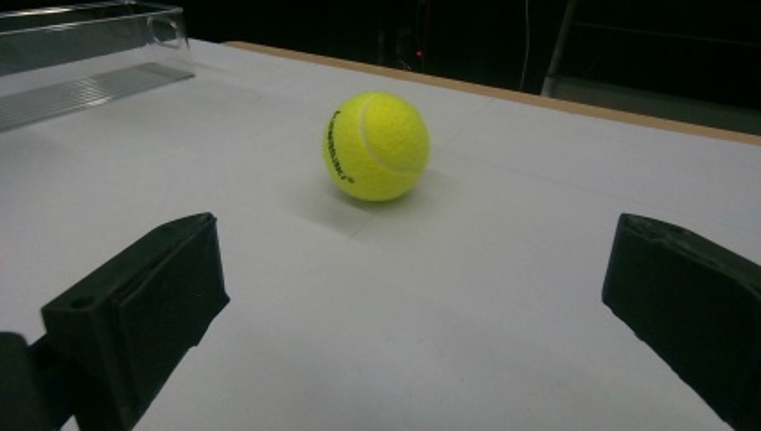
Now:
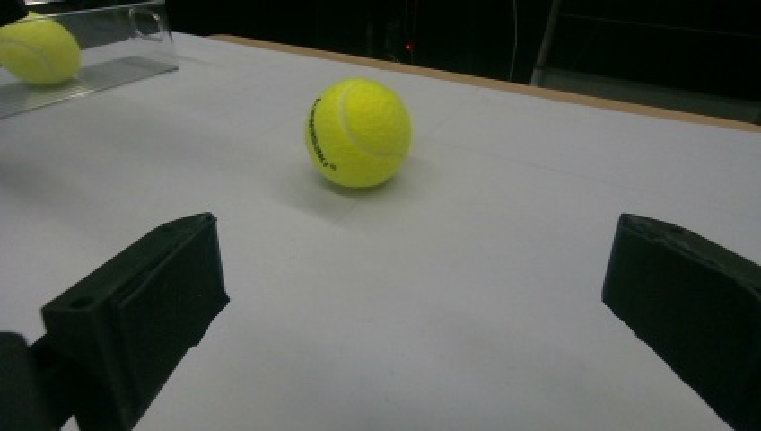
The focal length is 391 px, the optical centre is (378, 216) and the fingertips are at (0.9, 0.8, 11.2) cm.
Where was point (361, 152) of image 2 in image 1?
[380, 166]
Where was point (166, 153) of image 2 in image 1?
[181, 161]
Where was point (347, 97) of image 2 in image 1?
[367, 111]
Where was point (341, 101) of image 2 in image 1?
[362, 115]
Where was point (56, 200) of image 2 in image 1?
[73, 205]
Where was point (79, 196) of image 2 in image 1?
[96, 201]
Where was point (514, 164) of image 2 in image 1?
[529, 178]
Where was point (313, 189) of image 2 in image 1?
[329, 202]
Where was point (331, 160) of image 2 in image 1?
[349, 173]
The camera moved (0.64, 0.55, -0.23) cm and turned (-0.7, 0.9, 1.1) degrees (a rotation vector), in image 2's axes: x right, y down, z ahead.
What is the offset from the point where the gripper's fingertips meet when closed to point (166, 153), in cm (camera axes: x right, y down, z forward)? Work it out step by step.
In image 1: (181, 161)
Lens distortion: small
Corrected for the turn = (181, 161) rotated by (0.7, -0.9, -1.1) degrees = (172, 160)
Shift in y = 160 - 153 = 7 px, too small to triangulate
Depth by eye ≈ 29.1 cm
Right of the camera ≈ -16.0 cm
Down from the camera ≈ -4.7 cm
Offset = (right, down, depth) - fingertips = (-16.0, -4.7, 29.1) - (0.9, 0.8, 11.2) = (-16.9, -5.5, 17.9) cm
Between the fingers? no
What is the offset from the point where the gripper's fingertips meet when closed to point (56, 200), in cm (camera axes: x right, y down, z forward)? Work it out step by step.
In image 1: (73, 205)
Lens distortion: small
Corrected for the turn = (73, 205) rotated by (0.7, -0.9, -1.1) degrees = (63, 206)
Shift in x = 63 - 56 = 7 px, too small to triangulate
Depth by eye ≈ 24.0 cm
Right of the camera ≈ -20.0 cm
Down from the camera ≈ -1.0 cm
Offset = (right, down, depth) - fingertips = (-20.0, -1.0, 24.0) - (0.9, 0.8, 11.2) = (-20.9, -1.8, 12.8) cm
Between the fingers? no
